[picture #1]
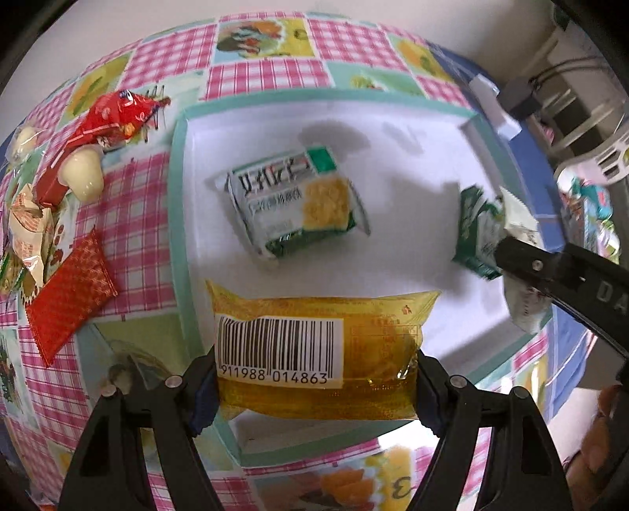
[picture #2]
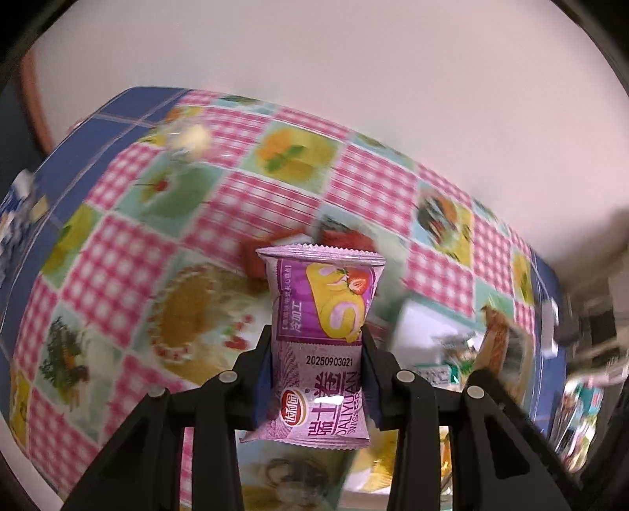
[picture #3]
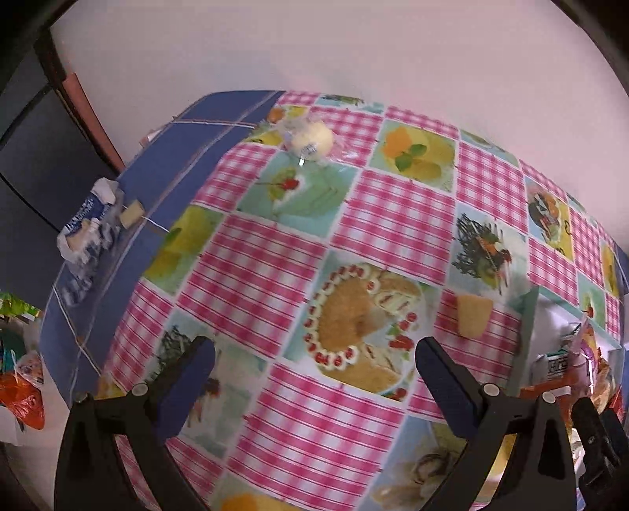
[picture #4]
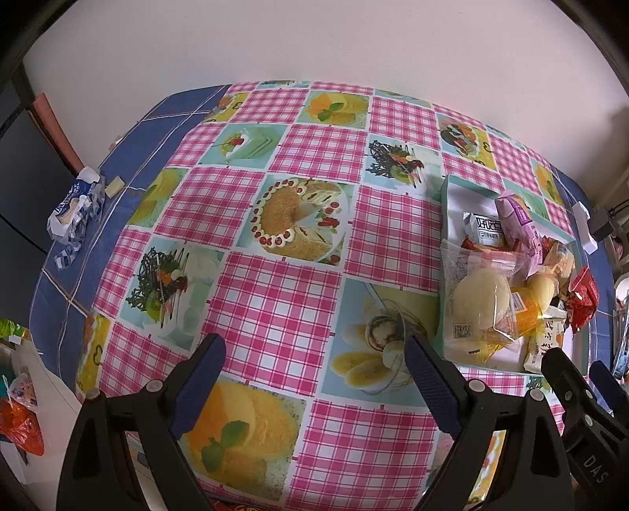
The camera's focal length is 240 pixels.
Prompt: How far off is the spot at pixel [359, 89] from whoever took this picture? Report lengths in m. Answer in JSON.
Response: {"value_m": 0.378}

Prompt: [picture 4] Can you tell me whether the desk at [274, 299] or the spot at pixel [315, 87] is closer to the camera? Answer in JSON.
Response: {"value": "desk at [274, 299]"}

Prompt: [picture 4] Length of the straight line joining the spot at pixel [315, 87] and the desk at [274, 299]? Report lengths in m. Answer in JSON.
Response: {"value_m": 0.426}

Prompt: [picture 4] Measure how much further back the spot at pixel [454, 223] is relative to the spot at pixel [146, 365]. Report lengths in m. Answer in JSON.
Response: {"value_m": 0.060}

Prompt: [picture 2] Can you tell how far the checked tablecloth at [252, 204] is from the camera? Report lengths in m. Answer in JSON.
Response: {"value_m": 0.266}

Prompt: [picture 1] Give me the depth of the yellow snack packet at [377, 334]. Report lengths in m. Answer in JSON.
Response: {"value_m": 0.085}

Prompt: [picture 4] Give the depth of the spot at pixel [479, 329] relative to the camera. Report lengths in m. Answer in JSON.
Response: {"value_m": 0.165}

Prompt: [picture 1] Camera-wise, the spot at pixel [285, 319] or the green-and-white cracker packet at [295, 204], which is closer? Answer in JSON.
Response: {"value": "spot at pixel [285, 319]"}

